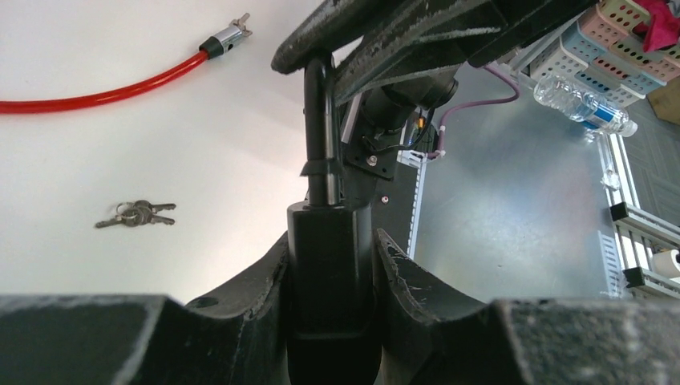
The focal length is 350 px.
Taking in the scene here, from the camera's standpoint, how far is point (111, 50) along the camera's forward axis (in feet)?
1.328

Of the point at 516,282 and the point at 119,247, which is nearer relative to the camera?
the point at 119,247

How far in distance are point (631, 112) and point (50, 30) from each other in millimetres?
3510

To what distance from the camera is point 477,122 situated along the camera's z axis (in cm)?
58.9

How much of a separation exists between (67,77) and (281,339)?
0.428m

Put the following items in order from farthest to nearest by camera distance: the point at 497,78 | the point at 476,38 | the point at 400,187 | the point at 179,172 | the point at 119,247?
the point at 497,78 → the point at 400,187 → the point at 179,172 → the point at 119,247 → the point at 476,38

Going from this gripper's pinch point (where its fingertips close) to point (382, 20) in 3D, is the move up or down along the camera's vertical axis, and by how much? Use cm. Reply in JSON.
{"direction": "up", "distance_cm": 6.7}

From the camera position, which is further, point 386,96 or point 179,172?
point 386,96

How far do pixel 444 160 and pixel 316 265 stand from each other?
1.534 feet

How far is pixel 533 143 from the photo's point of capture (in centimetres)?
62.1

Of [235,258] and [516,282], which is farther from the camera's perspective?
[516,282]

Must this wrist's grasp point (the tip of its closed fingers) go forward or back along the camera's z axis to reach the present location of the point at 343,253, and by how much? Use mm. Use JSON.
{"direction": "back", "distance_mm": 62}

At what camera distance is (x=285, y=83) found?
0.477 metres

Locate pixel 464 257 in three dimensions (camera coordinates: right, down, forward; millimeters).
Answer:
(161, 85, 454)

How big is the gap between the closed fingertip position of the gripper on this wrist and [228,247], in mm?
240

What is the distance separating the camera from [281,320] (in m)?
0.098

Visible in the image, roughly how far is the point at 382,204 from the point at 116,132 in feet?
1.026

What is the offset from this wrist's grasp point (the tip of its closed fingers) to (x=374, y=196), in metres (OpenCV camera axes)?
(0.043, -0.014, 0.292)

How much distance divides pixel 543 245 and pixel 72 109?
2.066ft

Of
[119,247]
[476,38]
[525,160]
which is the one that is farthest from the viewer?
[525,160]

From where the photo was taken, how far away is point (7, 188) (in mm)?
309

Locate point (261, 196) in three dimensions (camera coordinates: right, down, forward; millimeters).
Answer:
(-92, 4, 394)

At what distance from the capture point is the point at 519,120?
0.637 meters

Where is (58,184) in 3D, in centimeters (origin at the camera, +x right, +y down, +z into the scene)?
(-27.0, -0.9, 32.5)

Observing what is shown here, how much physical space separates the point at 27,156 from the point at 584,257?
72.6 cm

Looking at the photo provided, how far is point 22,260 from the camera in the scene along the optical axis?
291 mm

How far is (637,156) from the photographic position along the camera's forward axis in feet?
7.927
